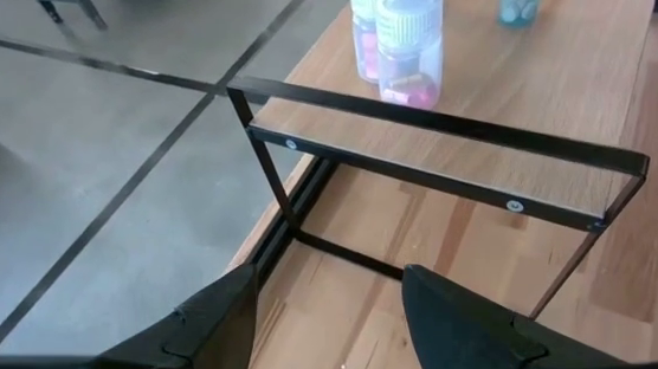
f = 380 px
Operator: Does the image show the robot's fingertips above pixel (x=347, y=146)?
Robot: No.
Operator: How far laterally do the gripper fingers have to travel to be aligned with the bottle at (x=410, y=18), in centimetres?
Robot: It comes to 4.2cm right.
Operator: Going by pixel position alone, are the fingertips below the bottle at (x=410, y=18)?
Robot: Yes.
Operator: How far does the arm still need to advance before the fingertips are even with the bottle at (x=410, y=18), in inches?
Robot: The bottle at (x=410, y=18) is 4.5in ahead.
